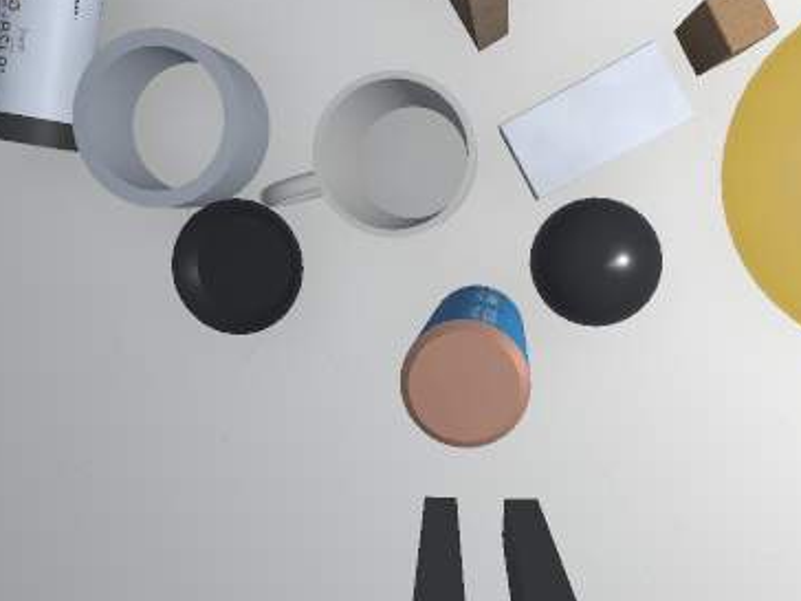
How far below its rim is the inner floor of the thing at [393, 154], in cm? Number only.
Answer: 7.3
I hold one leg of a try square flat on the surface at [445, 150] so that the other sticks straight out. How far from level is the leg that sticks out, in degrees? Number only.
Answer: 90
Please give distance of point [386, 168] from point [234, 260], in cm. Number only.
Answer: 10.6
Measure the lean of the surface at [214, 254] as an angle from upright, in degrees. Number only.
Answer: 90
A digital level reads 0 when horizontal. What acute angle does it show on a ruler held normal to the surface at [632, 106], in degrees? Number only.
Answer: 90
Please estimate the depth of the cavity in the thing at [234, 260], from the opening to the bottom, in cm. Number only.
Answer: 1.2
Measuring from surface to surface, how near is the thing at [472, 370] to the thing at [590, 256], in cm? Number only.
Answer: 1.5
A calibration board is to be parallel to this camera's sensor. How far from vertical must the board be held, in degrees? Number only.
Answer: 79
